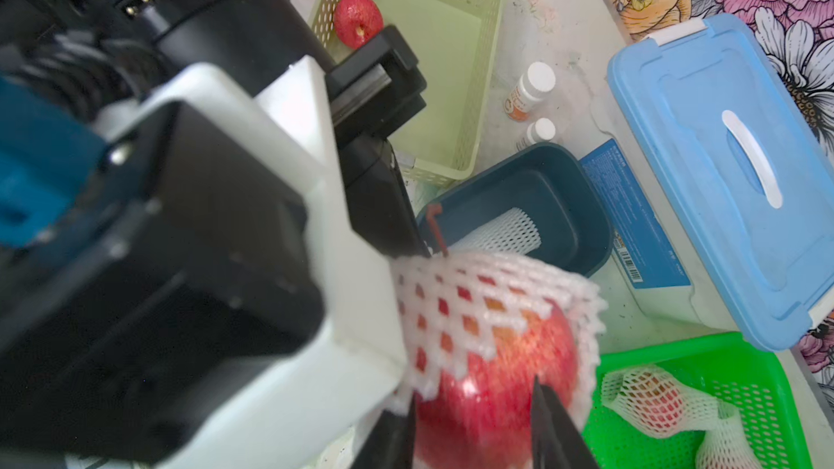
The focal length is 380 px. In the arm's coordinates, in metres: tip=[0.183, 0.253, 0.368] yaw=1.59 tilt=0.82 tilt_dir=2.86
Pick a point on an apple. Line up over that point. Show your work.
Apple: pixel (498, 370)
Spot straight below the gripper: (472, 399)
Offset right in the picture: about 0.007 m
Offset up in the picture: about 0.006 m
Picture right, in the arm's axes = (cos(yaw), sin(yaw)) = (cos(1.59), sin(1.59)) = (-0.019, 1.000)
Picture up, in the arm's axes = (-sin(yaw), cos(yaw)) = (-1.000, -0.019)
Move = offset right * picture right + offset up * picture up = 0.007 * (-0.019, 1.000) + 0.006 * (-1.000, -0.019) = (-0.006, 0.007) m
Target = tip + move = (0.183, 0.253) + (-0.006, 0.007) = (0.177, 0.260) m
Distance to move = sqrt((-0.006)^2 + 0.007^2) = 0.009 m
Lined up to begin with (within 0.02 m)? 0.009 < 0.02, so yes
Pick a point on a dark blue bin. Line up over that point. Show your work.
Dark blue bin: pixel (591, 195)
Spot straight below the gripper: (472, 399)
Offset right in the picture: about 0.257 m
Offset up in the picture: about 0.159 m
Picture right, in the arm's axes = (cos(yaw), sin(yaw)) = (cos(1.59), sin(1.59)) = (-0.019, 1.000)
Picture up, in the arm's axes = (-sin(yaw), cos(yaw)) = (-1.000, -0.019)
Move = offset right * picture right + offset up * picture up = 0.257 * (-0.019, 1.000) + 0.159 * (-1.000, -0.019) = (-0.164, 0.254) m
Target = tip + move = (0.183, 0.253) + (-0.164, 0.254) = (0.019, 0.507) m
Distance to move = sqrt((-0.164)^2 + 0.254^2) = 0.302 m
Lined up to begin with (within 0.02 m)? 0.302 >= 0.02, so no
